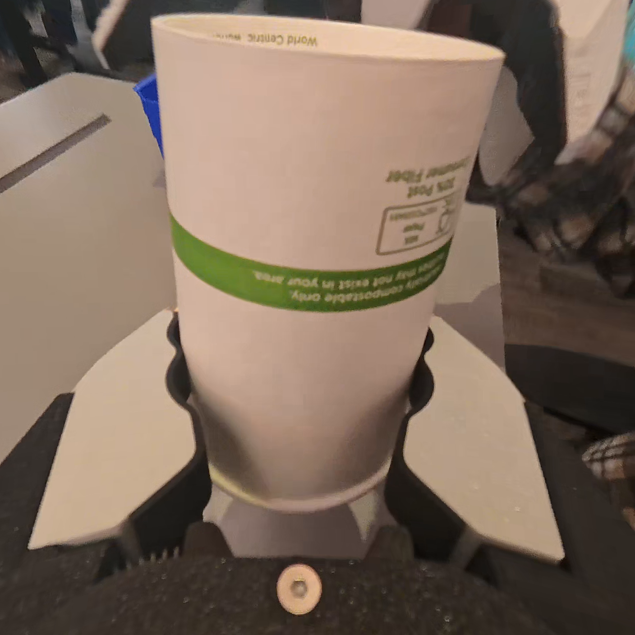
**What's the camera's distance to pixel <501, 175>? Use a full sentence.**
In camera coordinates, pixel <501, 175> has a depth of 0.132 m.

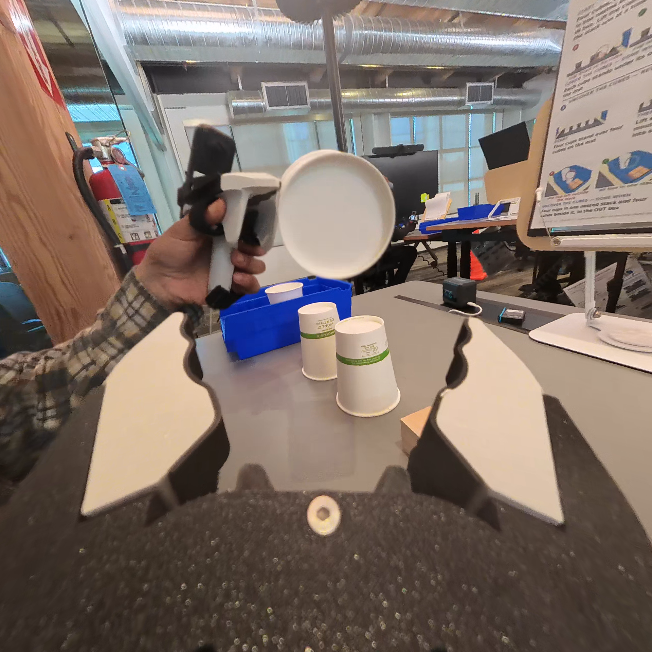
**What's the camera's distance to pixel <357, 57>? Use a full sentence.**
In camera coordinates, pixel <357, 57> has a depth of 3.168 m.

